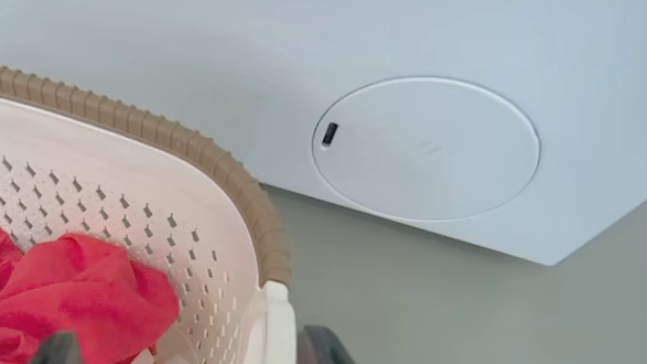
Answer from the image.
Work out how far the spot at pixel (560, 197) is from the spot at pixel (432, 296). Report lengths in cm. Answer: 8.1 centimetres
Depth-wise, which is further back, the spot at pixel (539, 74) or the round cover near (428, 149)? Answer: the round cover near (428, 149)
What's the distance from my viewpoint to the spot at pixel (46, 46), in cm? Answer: 29.7 centimetres
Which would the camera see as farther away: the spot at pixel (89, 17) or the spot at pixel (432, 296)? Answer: the spot at pixel (432, 296)
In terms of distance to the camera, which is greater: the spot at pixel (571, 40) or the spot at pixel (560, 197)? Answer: the spot at pixel (560, 197)
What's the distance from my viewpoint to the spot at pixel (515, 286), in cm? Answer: 35.1 centimetres
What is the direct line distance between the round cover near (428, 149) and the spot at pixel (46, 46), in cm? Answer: 21.3 centimetres
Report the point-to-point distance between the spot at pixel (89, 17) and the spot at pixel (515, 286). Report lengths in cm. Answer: 28.1 centimetres
